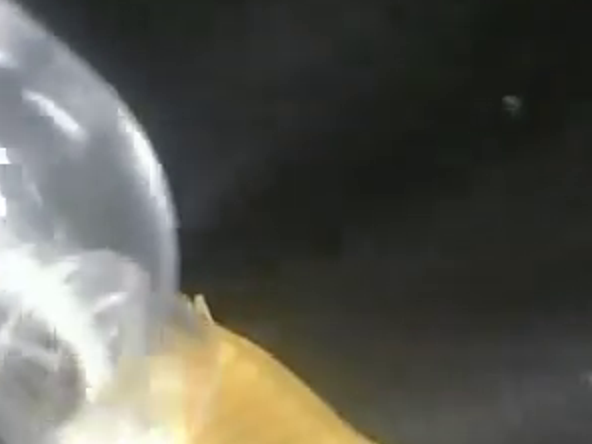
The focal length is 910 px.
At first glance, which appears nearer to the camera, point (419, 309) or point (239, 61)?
point (239, 61)

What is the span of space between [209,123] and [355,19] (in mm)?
21

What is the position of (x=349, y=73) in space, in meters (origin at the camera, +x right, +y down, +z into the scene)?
(0.006, -0.016, 0.098)

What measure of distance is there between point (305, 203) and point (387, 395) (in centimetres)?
6.8

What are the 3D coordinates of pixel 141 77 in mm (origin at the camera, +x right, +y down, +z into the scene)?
(-17, -16, 96)

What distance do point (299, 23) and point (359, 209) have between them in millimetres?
35

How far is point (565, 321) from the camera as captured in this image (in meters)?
0.15

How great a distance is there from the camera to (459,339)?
15.6 centimetres

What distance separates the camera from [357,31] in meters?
0.09

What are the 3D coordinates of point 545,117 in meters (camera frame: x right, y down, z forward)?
(0.028, -0.012, 0.108)

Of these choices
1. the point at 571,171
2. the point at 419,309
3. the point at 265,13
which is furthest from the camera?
the point at 419,309

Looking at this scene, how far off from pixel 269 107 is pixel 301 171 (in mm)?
13

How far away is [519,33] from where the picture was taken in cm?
9.6

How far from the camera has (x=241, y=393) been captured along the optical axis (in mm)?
136

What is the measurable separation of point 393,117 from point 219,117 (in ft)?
0.07

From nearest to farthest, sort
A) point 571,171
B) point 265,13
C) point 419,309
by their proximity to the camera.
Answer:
point 265,13 → point 571,171 → point 419,309

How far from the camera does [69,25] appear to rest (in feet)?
0.29

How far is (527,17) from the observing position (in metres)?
0.09

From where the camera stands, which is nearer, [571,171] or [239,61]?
[239,61]

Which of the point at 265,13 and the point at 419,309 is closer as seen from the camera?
the point at 265,13

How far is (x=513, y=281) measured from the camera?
0.14 m

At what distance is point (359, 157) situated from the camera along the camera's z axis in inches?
4.38

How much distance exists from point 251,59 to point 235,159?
0.02m
